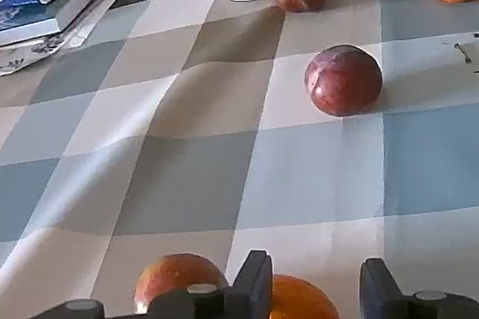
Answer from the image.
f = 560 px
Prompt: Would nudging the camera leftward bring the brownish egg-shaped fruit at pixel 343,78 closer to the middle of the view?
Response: no

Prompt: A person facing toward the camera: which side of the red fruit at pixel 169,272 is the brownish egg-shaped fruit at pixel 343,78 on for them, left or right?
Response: left

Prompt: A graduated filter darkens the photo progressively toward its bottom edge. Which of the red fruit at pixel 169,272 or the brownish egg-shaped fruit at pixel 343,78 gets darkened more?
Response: the red fruit

